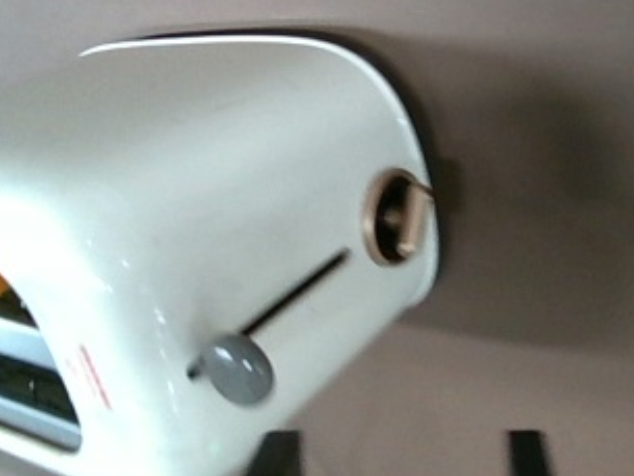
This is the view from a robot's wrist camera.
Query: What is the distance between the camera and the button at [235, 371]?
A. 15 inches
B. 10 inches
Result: B
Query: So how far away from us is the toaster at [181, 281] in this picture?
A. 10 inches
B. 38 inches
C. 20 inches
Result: A
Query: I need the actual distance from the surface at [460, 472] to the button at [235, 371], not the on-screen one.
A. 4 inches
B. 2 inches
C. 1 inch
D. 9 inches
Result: D
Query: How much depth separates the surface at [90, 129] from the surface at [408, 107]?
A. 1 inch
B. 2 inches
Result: B
